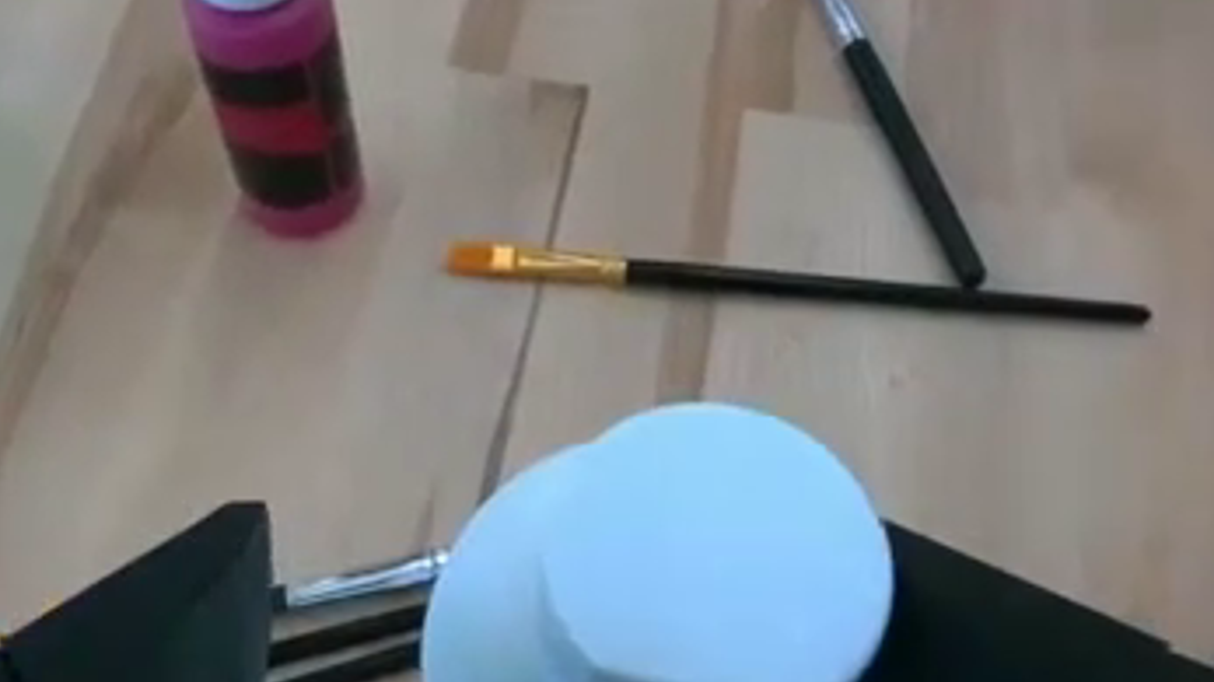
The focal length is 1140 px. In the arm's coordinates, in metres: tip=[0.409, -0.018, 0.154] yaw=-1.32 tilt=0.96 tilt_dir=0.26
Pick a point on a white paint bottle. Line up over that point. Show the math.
White paint bottle: pixel (673, 634)
Going straight down, the gripper lands at: (548, 554)
Error right in the picture ≈ 0.009 m
Error up in the picture ≈ -0.015 m
Picture right, in the arm's axes = (cos(yaw), sin(yaw)) = (cos(-1.32), sin(-1.32)) = (0.248, -0.969)
Picture up, in the arm's axes = (-sin(yaw), cos(yaw)) = (0.969, 0.248)
Move = error right × picture right + error up × picture up = 0.009 × (0.248, -0.969) + (-0.015) × (0.969, 0.248) = (-0.012, -0.012) m
Target = tip + move = (0.409, -0.018) + (-0.012, -0.012) = (0.397, -0.030) m
Distance to move = √((-0.012)² + (-0.012)²) = 0.017 m
Already lined up (within 0.02 m)? 0.017 < 0.02, so yes
